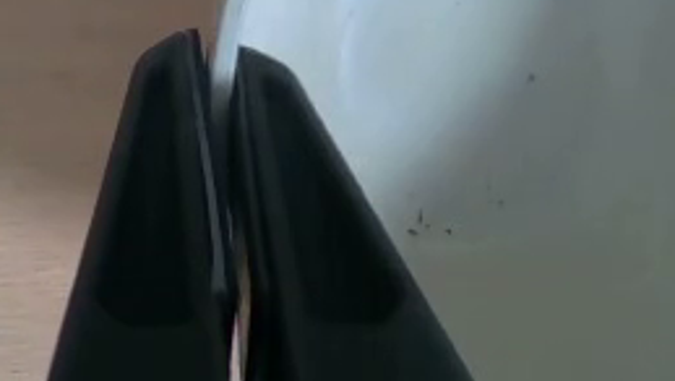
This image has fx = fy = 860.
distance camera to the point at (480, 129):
17.9 cm
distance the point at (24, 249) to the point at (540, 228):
11.0 cm
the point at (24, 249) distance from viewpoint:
18.5 cm
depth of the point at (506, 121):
18.0 cm
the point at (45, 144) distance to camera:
19.1 cm
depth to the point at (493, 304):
17.4 cm
